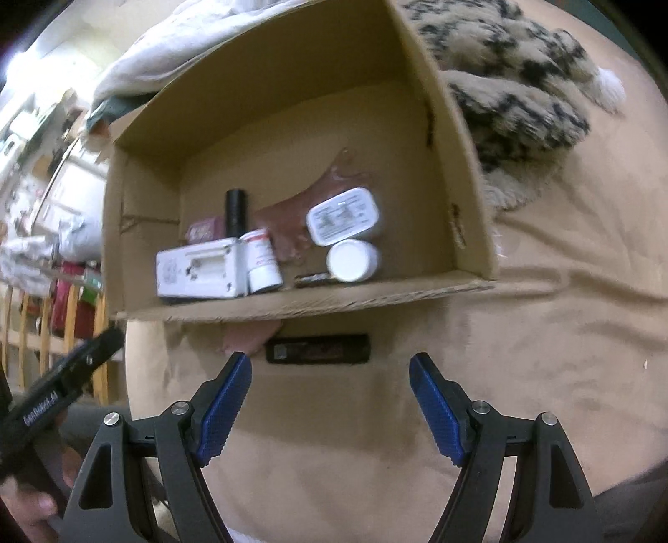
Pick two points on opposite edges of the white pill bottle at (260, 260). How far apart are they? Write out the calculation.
Physical size ≈ 2.5 cm
Endpoints: (245, 265), (275, 256)
Apparent size = √((275 - 245)² + (265 - 256)²) = 31 px
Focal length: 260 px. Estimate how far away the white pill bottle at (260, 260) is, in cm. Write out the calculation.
Depth = focal length × physical size / apparent size = 260 × 2.5 / 31 = 21.0 cm
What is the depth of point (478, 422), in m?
0.064
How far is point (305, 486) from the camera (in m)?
0.155
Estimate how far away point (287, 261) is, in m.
0.203
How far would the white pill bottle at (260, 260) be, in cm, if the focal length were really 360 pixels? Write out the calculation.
Depth = focal length × physical size / apparent size = 360 × 2.5 / 31 = 29.0 cm
